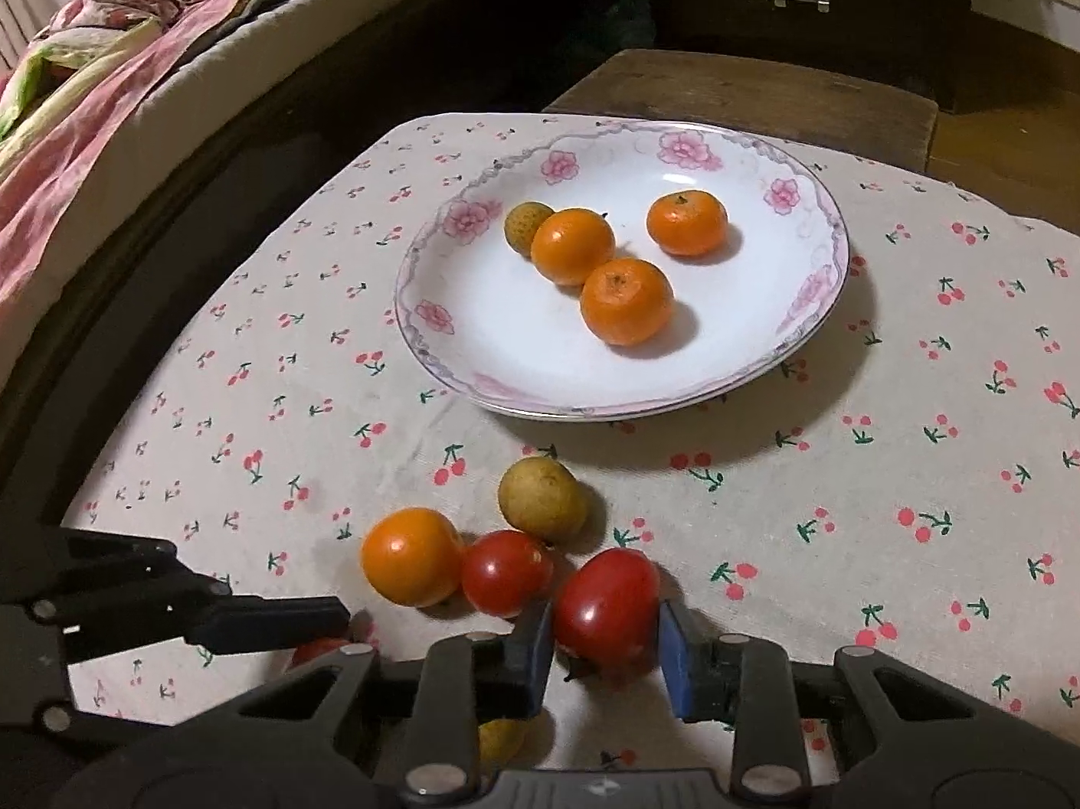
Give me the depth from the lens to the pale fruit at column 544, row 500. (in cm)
About 18 centimetres
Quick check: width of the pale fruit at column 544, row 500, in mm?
About 30 millimetres
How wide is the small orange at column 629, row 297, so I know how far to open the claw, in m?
About 0.03 metres
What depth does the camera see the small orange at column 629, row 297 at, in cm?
About 20 centimetres
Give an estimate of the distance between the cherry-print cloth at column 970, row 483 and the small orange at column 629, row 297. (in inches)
About 6 inches
